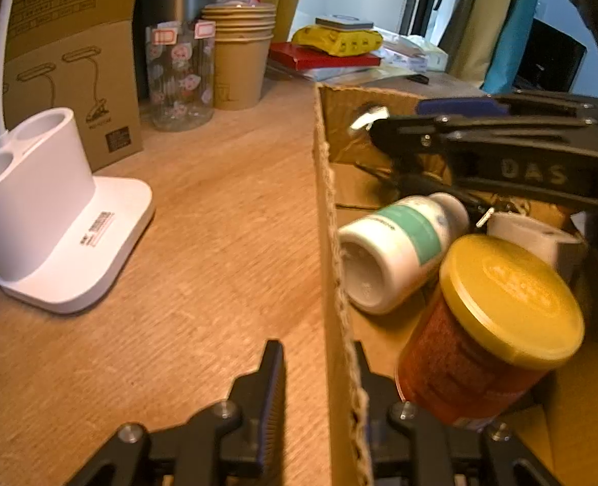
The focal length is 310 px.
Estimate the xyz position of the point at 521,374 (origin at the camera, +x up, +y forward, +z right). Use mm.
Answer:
(-34, 63, 61)

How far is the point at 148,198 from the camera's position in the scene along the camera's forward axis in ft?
0.578

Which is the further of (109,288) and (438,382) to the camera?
(109,288)

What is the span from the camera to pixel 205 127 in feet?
0.902

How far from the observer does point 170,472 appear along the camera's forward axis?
0.189ft

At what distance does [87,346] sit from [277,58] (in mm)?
412

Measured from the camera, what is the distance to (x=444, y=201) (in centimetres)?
14.8

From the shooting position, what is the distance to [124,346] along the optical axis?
12.2 centimetres

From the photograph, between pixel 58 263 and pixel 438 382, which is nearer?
pixel 438 382

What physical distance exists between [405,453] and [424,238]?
0.091 m

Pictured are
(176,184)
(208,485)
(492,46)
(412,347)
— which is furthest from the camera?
(492,46)

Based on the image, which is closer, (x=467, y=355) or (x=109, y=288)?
(x=467, y=355)

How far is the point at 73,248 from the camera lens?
0.466 feet

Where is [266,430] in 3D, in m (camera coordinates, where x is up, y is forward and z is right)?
(-0.048, 0.070, -0.009)

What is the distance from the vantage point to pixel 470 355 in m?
0.072

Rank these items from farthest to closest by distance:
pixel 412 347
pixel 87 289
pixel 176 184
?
pixel 176 184, pixel 87 289, pixel 412 347

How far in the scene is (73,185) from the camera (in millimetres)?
150

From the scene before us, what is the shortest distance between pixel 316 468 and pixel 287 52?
447mm

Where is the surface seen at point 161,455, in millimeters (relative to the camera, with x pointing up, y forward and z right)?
(-52, 60, -35)

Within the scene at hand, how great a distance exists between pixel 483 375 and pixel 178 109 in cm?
28.8

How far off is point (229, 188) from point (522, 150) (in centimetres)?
17.9

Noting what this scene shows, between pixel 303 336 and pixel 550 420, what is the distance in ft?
0.436

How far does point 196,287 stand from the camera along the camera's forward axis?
150 millimetres
